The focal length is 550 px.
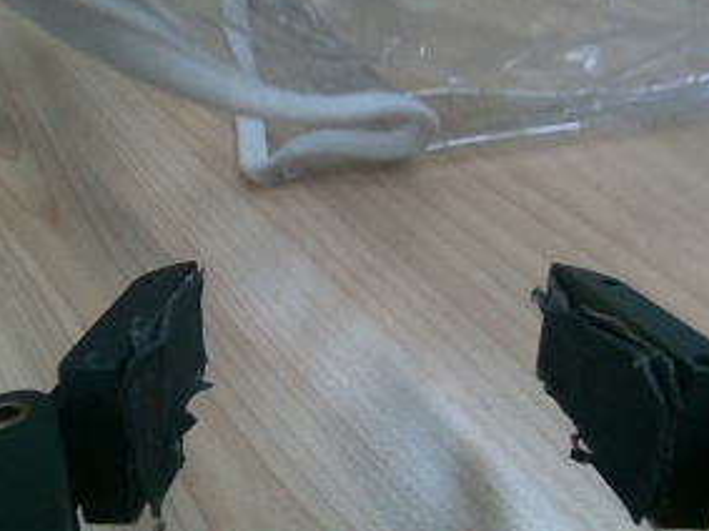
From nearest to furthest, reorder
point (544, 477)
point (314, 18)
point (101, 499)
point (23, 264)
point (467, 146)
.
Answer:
1. point (101, 499)
2. point (544, 477)
3. point (23, 264)
4. point (467, 146)
5. point (314, 18)

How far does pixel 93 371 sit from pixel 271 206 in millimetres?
125

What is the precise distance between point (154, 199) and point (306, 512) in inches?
4.59

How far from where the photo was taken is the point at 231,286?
16.7 centimetres

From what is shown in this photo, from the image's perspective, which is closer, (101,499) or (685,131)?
(101,499)

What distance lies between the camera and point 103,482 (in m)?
0.068

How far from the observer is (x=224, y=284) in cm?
16.7

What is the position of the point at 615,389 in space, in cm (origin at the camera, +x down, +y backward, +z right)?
(1.7, -7.8, 3.6)

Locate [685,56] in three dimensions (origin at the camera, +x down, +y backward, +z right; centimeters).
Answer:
(-8.3, -22.3, 13.1)

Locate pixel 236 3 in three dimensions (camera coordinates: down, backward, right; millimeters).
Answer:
(-119, -245, -54)

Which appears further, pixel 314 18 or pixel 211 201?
pixel 314 18

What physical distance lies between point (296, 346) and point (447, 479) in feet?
0.174

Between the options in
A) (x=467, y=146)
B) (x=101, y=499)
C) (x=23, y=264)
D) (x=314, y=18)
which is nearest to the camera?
(x=101, y=499)

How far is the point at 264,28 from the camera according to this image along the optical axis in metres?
0.241

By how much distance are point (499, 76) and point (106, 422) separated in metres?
0.200

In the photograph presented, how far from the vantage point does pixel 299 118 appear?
0.428 feet

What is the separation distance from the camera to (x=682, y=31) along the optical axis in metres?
0.231

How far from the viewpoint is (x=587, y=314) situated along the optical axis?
0.281 ft

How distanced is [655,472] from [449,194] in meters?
0.125

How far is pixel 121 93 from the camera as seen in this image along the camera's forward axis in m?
0.220

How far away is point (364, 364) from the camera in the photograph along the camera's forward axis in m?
0.152

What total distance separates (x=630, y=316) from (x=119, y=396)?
0.070m

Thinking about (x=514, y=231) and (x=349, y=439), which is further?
(x=514, y=231)
